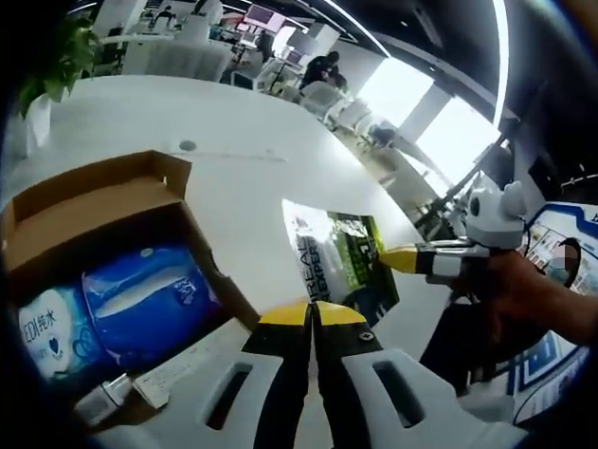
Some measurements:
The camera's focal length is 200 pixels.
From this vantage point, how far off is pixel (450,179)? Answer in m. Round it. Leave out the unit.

3.5

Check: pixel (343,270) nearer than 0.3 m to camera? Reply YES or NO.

YES

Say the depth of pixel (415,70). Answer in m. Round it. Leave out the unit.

3.3

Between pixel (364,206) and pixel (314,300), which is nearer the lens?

pixel (314,300)

